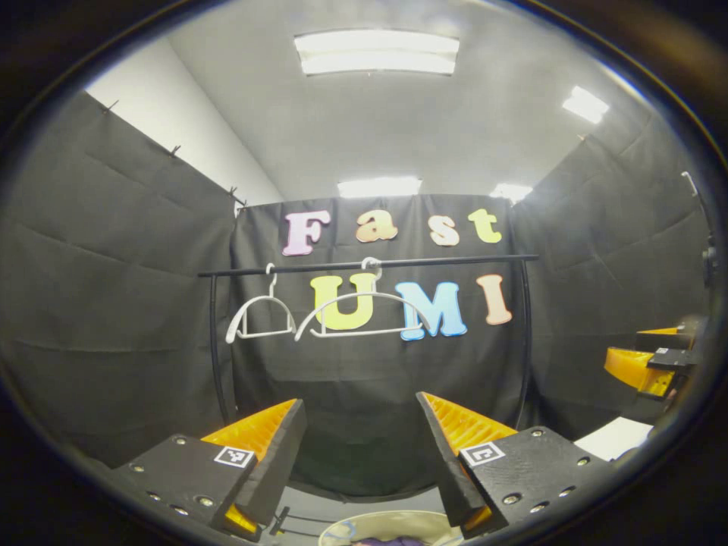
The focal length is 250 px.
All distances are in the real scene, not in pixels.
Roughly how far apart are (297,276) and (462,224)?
3.287ft

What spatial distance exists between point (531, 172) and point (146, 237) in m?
3.669

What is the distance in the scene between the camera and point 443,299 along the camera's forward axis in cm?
109.6

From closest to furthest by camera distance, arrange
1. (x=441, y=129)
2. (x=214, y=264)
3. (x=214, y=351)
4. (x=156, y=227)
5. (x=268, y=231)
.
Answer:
1. (x=214, y=351)
2. (x=156, y=227)
3. (x=214, y=264)
4. (x=268, y=231)
5. (x=441, y=129)

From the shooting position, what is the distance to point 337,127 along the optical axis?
7.410 ft

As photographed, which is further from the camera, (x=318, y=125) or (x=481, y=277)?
(x=318, y=125)

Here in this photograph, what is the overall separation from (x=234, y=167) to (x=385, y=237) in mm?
1780

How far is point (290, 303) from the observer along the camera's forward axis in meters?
1.187

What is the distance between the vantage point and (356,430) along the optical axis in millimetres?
805

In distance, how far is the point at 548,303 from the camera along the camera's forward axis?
974 millimetres

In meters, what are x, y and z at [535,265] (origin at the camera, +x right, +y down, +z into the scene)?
(0.950, -0.053, 1.103)

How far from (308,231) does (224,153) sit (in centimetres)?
141.2

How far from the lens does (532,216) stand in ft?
4.175

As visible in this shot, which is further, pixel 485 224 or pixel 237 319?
pixel 485 224

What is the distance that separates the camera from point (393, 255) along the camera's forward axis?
129.1 centimetres

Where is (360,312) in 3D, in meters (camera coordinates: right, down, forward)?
(-0.015, 0.207, 1.097)

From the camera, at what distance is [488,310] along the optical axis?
3.405 ft

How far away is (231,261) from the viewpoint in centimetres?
136.6

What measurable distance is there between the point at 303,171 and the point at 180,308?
2.808m

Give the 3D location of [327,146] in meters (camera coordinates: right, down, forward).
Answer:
(-0.431, -1.771, 2.596)

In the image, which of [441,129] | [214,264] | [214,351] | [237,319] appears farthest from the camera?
[441,129]

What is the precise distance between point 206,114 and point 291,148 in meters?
1.294

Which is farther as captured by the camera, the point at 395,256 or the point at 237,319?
the point at 395,256
